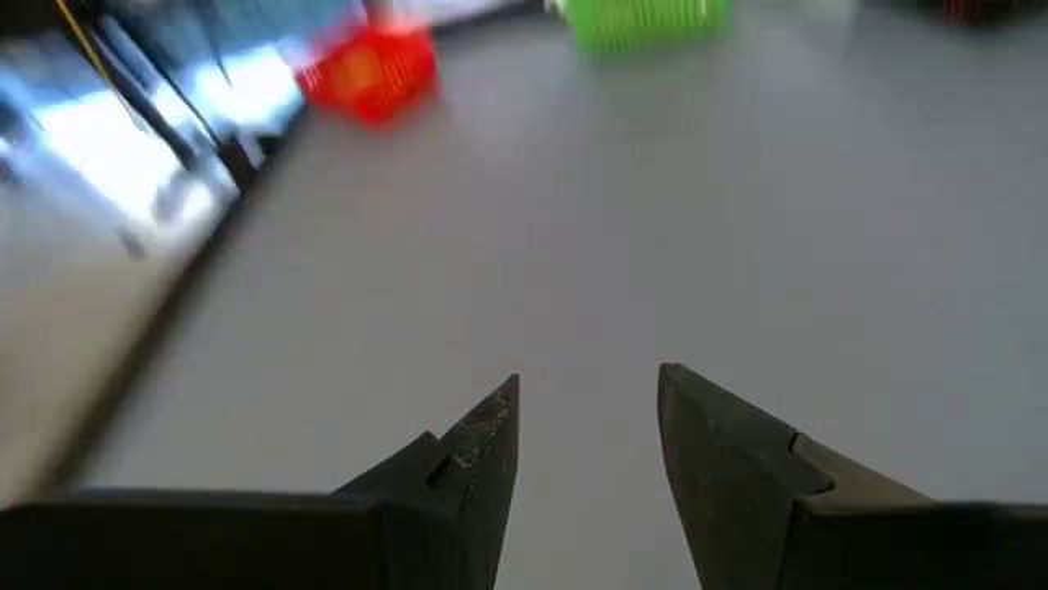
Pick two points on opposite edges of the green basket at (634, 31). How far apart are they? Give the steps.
Physical size ≈ 13.2 cm
Opposite edges: (572, 26), (721, 26)
Size in the image = 721 - 572 = 149 px
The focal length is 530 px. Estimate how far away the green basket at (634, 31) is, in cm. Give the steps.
Distance = focal length · physical size / size in the image = 530 · 13.2 / 149 = 47.0 cm
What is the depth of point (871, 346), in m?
0.251
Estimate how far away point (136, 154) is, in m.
2.774
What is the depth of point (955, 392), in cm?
22.8
